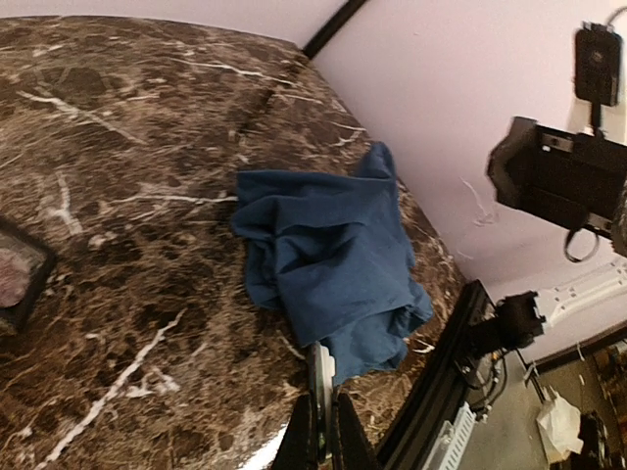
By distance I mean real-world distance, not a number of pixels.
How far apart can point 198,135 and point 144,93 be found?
0.093 metres

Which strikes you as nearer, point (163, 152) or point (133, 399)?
point (133, 399)

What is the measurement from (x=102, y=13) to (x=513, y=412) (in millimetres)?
1066

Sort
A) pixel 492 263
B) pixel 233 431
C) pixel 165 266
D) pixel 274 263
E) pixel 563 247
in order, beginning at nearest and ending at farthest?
1. pixel 233 431
2. pixel 165 266
3. pixel 274 263
4. pixel 563 247
5. pixel 492 263

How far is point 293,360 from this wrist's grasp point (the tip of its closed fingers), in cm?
24.2

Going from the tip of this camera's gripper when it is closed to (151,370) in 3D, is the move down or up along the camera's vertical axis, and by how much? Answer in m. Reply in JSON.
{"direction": "down", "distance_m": 0.055}

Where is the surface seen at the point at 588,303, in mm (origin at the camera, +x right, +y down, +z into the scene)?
(446, 112, 400)

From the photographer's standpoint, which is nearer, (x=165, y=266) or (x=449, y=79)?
(x=165, y=266)

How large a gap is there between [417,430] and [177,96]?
1.783 feet

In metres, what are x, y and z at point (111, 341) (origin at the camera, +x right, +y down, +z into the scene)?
(-0.154, 0.084, 0.222)

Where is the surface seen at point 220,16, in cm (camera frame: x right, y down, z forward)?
(-17.0, -41.8, 54.1)

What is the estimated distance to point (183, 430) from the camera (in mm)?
222

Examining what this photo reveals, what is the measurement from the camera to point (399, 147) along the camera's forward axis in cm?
75.1

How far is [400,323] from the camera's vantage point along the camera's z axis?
36.2cm

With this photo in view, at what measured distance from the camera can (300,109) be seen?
58.4 cm

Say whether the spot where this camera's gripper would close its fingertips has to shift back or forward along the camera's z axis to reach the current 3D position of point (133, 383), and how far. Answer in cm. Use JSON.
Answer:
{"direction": "forward", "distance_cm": 12.5}

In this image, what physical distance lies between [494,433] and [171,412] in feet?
1.842

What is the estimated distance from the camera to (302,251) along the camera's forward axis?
0.333m

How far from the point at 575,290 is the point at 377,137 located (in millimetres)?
549

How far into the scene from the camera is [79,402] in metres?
0.182

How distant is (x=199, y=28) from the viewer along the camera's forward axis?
1.697ft

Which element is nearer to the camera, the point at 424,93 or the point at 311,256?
the point at 311,256

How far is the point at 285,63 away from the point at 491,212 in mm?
554

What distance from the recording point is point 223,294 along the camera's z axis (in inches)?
12.25

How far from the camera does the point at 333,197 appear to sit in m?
0.306

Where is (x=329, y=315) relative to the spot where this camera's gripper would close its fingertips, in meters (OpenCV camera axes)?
(0.016, 0.018, 0.194)

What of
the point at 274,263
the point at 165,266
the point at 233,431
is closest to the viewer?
the point at 233,431
